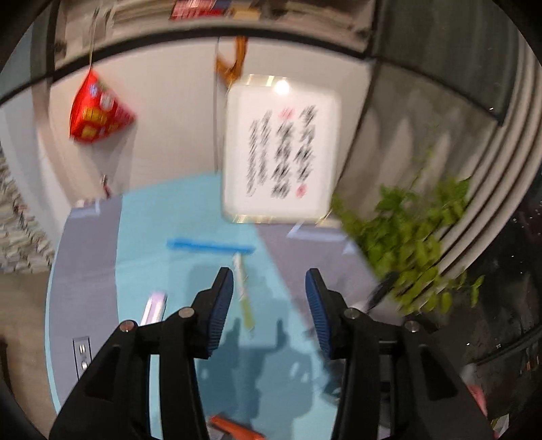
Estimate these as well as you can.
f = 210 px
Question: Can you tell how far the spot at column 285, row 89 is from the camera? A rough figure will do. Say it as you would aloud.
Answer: eleven inches

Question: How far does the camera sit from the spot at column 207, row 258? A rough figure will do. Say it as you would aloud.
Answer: twelve inches

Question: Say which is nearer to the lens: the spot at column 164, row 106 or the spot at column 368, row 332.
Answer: the spot at column 368, row 332

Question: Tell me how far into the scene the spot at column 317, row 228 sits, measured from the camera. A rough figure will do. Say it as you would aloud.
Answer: fifteen inches

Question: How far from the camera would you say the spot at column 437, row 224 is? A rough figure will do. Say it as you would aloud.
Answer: nineteen inches

